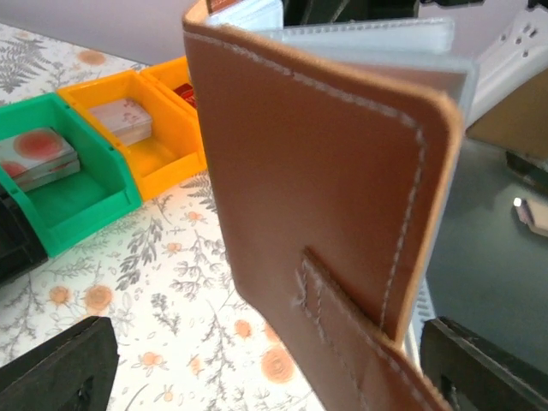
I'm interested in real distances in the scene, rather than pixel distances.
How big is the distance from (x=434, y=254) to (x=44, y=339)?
1.776 ft

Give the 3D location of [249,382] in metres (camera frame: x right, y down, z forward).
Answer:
(-0.026, 0.188, 0.394)

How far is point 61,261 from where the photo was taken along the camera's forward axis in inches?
16.13

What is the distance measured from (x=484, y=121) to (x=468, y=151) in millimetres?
77

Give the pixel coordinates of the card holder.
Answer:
(310, 171)

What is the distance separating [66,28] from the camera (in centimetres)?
70.6

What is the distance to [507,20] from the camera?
67.7 centimetres

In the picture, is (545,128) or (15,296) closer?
(15,296)

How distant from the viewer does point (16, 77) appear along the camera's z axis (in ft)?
1.848

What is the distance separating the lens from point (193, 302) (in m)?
0.429

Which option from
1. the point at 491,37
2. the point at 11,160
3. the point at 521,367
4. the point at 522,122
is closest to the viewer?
the point at 521,367

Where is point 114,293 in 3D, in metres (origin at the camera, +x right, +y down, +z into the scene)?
(-0.178, 0.098, 0.407)

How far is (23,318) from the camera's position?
0.362 meters

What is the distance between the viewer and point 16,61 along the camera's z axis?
1.924ft

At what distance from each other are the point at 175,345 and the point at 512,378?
0.380 m

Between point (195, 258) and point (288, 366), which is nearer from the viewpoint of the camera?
point (288, 366)

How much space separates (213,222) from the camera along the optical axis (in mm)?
509

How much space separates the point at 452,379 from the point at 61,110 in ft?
1.657
